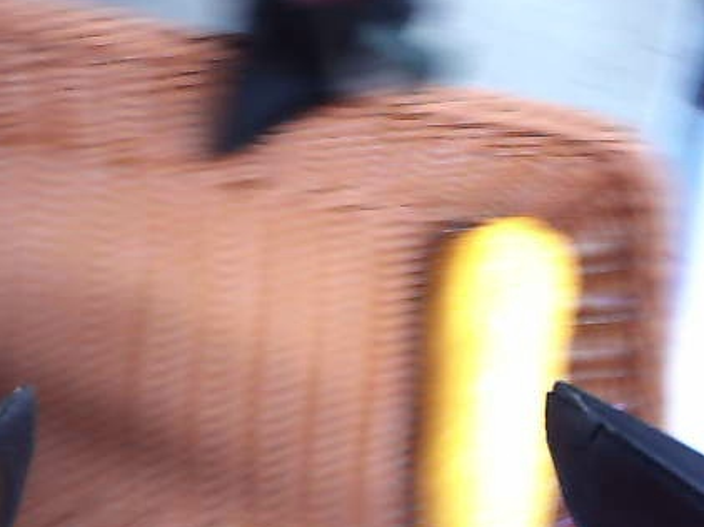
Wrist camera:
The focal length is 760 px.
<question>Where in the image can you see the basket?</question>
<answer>(x=132, y=326)</answer>
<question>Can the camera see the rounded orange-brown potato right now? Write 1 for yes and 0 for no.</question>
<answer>0</answer>
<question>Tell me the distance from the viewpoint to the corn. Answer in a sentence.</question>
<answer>Its depth is about 29.8 cm.</answer>
